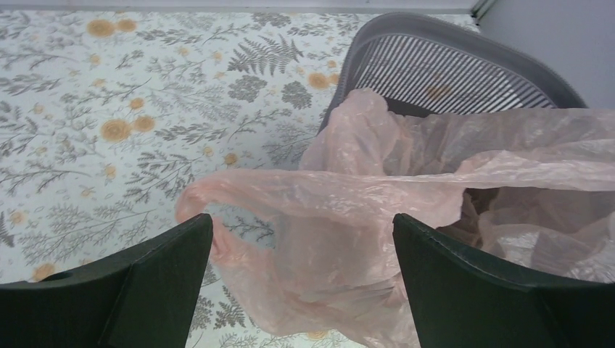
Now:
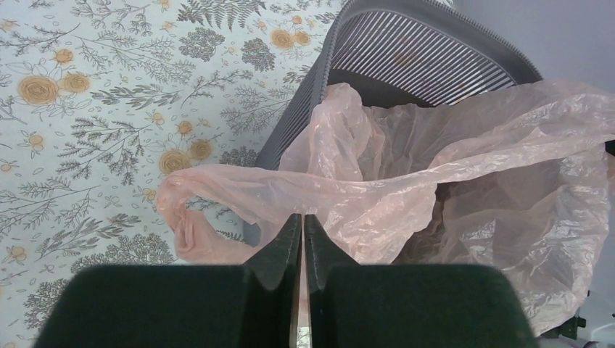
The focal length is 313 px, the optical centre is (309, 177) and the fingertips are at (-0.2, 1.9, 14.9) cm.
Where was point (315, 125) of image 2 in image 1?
[334, 125]
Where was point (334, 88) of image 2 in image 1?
[354, 93]
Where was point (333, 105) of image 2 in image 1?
[353, 107]
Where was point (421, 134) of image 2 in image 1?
[455, 138]
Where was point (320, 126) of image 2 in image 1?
[338, 125]
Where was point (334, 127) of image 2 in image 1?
[354, 126]
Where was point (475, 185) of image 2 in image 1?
[514, 202]
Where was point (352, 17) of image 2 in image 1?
[368, 42]
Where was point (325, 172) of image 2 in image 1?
[345, 166]
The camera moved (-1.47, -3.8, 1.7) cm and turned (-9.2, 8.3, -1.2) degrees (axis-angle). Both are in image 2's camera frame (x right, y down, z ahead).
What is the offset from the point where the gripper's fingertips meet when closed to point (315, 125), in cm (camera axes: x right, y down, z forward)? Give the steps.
Same point in image 1: (334, 125)
Lens distortion: small
With the camera's turn undone = (334, 125) rotated by (9.2, -8.3, 1.2) degrees = (290, 72)
Disparity in y = 72 - 125 = -53 px
Pixels from centre = 72 - 177 = -105 px
Depth = (focal length × move down - pixels from centre × move ahead) / disparity = (313 × (-3.8) - (-105) × 1.7) / (-53) = (-1189.4 - (-178.5)) / (-53) = -1010.9 / (-53) = 19.1 cm
Right of the camera = (x - centre x) × depth / focal length = (315 - 309) × 19.1 / 313 = 0.4 cm
Down from the camera = (y - centre y) × depth / focal length = (125 - 177) × 19.1 / 313 = -3.2 cm
Offset = (right, down, depth) - fingertips = (0.4, -3.2, 19.1) - (-0.2, 1.9, 14.9) = (0.6, -5.1, 4.2) cm
Between the fingers? no
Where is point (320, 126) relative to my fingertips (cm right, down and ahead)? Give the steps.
Same point in image 1: (338, 125)
Lens distortion: small
With the camera's turn undone = (338, 125) rotated by (9.2, -8.3, 1.2) degrees = (294, 72)
Disparity in y = 72 - 126 = -54 px
Pixels from centre = 72 - 177 = -105 px
Depth = (focal length × move down - pixels from centre × move ahead) / disparity = (313 × (-3.8) - (-105) × 1.7) / (-54) = (-1189.4 - (-178.5)) / (-54) = -1010.9 / (-54) = 18.7 cm
Right of the camera = (x - centre x) × depth / focal length = (320 - 309) × 18.7 / 313 = 0.7 cm
Down from the camera = (y - centre y) × depth / focal length = (126 - 177) × 18.7 / 313 = -3.0 cm
Offset = (right, down, depth) - fingertips = (0.7, -3.0, 18.7) - (-0.2, 1.9, 14.9) = (0.9, -4.9, 3.8) cm
Between the fingers? no
